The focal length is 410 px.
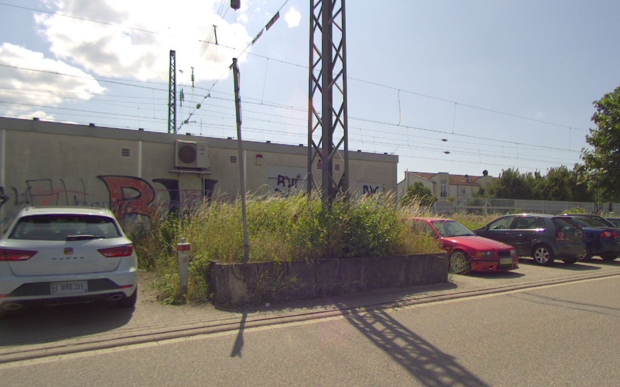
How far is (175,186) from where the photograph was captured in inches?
474

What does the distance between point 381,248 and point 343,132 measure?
2.45m

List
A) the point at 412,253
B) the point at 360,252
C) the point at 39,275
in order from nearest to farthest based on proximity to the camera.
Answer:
1. the point at 39,275
2. the point at 360,252
3. the point at 412,253

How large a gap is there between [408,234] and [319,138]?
103 inches

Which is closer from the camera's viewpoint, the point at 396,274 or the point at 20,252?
the point at 20,252

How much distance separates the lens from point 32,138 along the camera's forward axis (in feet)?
34.8

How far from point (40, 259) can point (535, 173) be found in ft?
208

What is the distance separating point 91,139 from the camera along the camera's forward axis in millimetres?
11199

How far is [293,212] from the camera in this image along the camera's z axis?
888 cm

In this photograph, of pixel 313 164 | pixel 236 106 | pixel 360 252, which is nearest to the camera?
pixel 236 106

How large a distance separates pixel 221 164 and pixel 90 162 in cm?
347

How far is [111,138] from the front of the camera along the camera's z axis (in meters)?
11.4

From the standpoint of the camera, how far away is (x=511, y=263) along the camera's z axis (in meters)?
9.78

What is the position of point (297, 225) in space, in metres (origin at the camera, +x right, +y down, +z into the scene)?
(-0.21, 0.54, 7.08)

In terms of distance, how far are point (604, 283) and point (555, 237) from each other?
3.05 meters

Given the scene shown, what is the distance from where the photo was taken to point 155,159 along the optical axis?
1188cm

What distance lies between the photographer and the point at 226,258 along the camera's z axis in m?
6.56

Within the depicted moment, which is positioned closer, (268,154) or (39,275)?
(39,275)

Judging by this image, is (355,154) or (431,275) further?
(355,154)

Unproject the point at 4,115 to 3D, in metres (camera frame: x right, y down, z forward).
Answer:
(-7.40, -1.81, 10.35)

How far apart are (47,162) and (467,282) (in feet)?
34.5

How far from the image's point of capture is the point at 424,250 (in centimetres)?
793

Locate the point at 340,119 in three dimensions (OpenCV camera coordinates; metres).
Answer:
(0.63, -1.44, 8.30)
